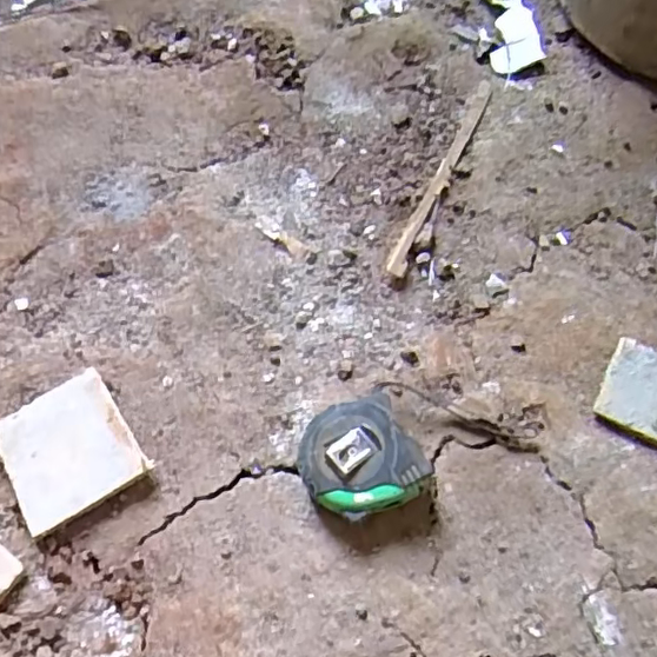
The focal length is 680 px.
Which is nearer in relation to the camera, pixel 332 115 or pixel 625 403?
pixel 625 403

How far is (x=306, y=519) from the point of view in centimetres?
41.9

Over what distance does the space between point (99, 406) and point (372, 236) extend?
232 mm

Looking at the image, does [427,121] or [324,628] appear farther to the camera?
[427,121]

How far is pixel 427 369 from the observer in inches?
18.21

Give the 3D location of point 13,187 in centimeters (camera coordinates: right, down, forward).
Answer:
(-23.7, -10.6, 51.0)

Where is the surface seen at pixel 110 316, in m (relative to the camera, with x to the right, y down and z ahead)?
(-0.154, -0.009, 0.477)

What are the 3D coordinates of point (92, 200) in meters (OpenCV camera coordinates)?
(-0.179, -0.097, 0.514)

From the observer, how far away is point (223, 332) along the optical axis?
47.8 centimetres

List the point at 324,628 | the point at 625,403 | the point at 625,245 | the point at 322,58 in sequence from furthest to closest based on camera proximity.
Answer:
the point at 322,58
the point at 625,245
the point at 625,403
the point at 324,628

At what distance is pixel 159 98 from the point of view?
54.8 centimetres

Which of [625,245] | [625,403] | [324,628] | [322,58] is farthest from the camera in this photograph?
[322,58]

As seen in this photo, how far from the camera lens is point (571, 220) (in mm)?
517

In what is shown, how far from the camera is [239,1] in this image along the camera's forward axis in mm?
585

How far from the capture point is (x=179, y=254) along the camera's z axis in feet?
1.625

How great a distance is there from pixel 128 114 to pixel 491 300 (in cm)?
32.0

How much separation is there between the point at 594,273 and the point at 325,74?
0.268 metres

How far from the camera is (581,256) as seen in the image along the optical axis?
19.90 inches

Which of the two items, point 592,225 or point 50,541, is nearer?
point 50,541

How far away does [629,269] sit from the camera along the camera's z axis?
500 millimetres

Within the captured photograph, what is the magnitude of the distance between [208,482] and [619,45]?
18.41 inches

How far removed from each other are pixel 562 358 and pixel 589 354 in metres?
0.019

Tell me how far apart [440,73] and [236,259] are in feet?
0.795
